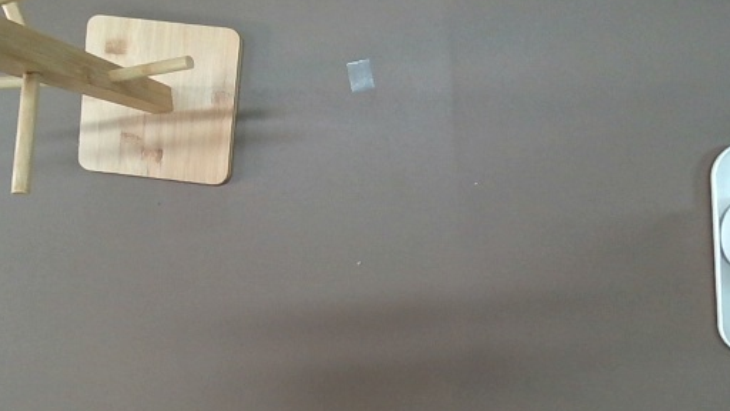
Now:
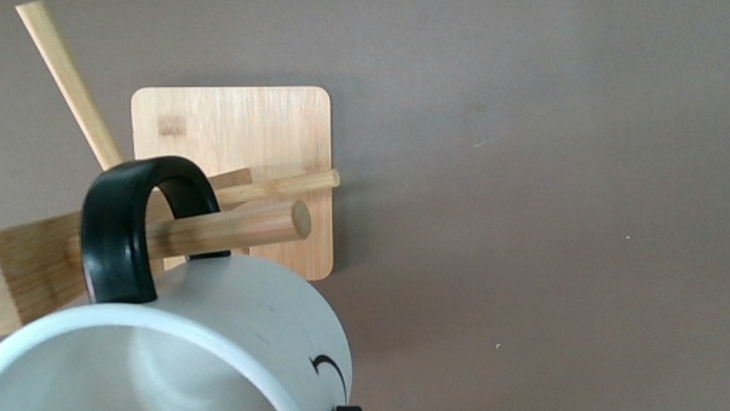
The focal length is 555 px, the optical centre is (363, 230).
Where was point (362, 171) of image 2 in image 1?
[261, 101]
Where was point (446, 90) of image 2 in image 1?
[335, 43]
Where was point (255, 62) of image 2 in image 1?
[187, 5]
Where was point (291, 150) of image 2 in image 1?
[205, 76]
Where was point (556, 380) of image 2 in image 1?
[406, 300]
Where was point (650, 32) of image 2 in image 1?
[505, 13]
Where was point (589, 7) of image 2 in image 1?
out of view
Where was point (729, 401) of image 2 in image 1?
[557, 340]
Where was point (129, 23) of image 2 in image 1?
out of view
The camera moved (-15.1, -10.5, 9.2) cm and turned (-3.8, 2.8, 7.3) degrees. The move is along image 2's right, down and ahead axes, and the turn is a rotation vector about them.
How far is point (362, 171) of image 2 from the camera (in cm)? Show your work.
Same point in image 1: (261, 101)
Lens distortion: small
Without the rotation = (261, 101) rotated by (3.8, -2.8, -7.3) degrees = (212, 76)
Disparity in x = 212 - 362 = -150 px
Pixels from centre = 212 - 363 = -151 px
Depth = (focal length * move right - pixels from centre * move ahead) / disparity = (555 * (-15.1) - (-151) * 9.2) / (-150) = (-8380.5 - (-1389.2)) / (-150) = -6991.3 / (-150) = 46.6 cm
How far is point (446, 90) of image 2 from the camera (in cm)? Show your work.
Same point in image 1: (335, 43)
Lens distortion: small
Without the rotation = (335, 43) rotated by (3.8, -2.8, -7.3) degrees = (280, 7)
Disparity in x = 280 - 446 = -166 px
Pixels from centre = 280 - 363 = -83 px
Depth = (focal length * move right - pixels from centre * move ahead) / disparity = (555 * (-15.1) - (-83) * 9.2) / (-166) = (-8380.5 - (-763.6)) / (-166) = -7616.9 / (-166) = 45.9 cm
